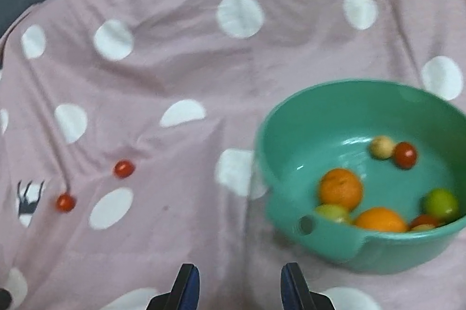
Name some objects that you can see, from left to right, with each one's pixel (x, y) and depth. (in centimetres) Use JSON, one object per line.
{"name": "red cherry tomato", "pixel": [65, 202], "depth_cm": 36.8}
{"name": "red cherry tomato", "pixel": [123, 169], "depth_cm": 38.8}
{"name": "green lime", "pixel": [337, 213], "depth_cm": 21.4}
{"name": "orange fruit", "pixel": [342, 187], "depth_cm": 23.8}
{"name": "orange fruit", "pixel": [380, 219], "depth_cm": 20.0}
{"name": "small yellow fruit", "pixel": [382, 147], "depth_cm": 28.2}
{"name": "red cherry tomato", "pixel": [405, 155], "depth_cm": 26.6}
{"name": "green lime", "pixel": [440, 204], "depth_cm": 20.6}

